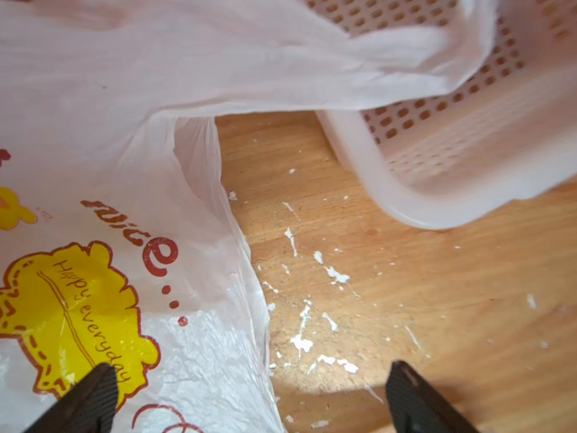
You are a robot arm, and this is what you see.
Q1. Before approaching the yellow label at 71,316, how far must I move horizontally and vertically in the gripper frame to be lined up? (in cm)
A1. left 10.8 centimeters, then down 4.2 centimeters

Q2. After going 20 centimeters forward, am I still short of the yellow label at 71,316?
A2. no

